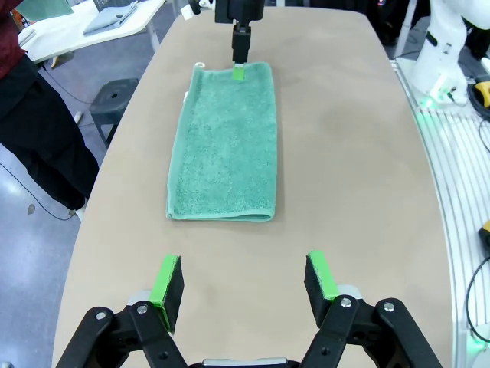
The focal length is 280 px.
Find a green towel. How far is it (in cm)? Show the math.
Position in the image: (223, 162)
Opposite edges: (174, 140), (276, 142)
Size in the image = sqrt((276 - 174)^2 + (142 - 140)^2) = 102 px
Real size ≈ 17.3 cm
Depth = focal length * real size / size in the image = 280 * 17.3 / 102 = 47.5 cm
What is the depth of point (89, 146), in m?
1.750
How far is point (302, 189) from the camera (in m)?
0.415
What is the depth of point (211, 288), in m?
0.354
